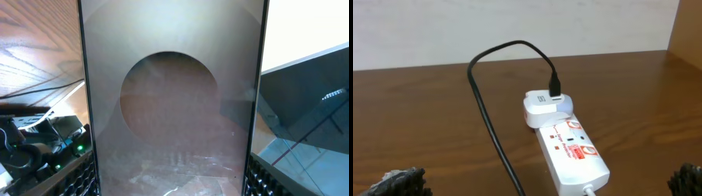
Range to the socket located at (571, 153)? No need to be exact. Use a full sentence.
Measured from the camera, the socket located at (571, 153) is 30 cm away.
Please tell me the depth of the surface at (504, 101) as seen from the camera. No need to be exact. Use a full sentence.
Measured from the camera, the surface at (504, 101) is 46 cm away.
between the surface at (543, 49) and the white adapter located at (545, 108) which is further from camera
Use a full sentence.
Between the white adapter located at (545, 108) and the surface at (543, 49), the one that lies farther from the camera is the surface at (543, 49).
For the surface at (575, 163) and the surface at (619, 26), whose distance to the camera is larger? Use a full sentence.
Given the surface at (575, 163) and the surface at (619, 26), the farther one from the lens is the surface at (619, 26).
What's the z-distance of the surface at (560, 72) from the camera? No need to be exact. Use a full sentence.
The surface at (560, 72) sits 56 cm from the camera.
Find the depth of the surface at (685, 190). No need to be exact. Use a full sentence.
Relative to the camera, the surface at (685, 190) sits at a depth of 8 cm.
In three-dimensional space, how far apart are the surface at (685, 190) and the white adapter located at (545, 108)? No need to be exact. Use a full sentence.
The surface at (685, 190) and the white adapter located at (545, 108) sit about 27 cm from each other.
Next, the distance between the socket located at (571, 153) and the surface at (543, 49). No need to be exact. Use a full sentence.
The 3D distance between the socket located at (571, 153) and the surface at (543, 49) comes to 38 cm.
